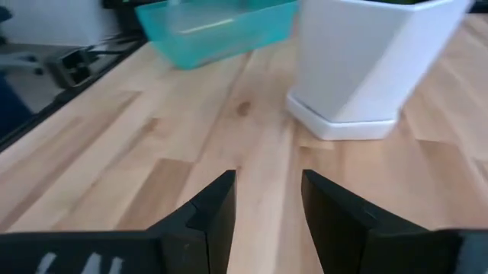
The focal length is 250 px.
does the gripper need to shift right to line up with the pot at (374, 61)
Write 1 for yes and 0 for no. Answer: 1
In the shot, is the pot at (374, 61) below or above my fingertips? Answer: In the shot, the pot at (374, 61) is above the fingertips.
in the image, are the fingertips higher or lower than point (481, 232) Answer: In the image, the fingertips appear higher than point (481, 232).
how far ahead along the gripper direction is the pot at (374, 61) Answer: 11.0 cm in the pointing direction.
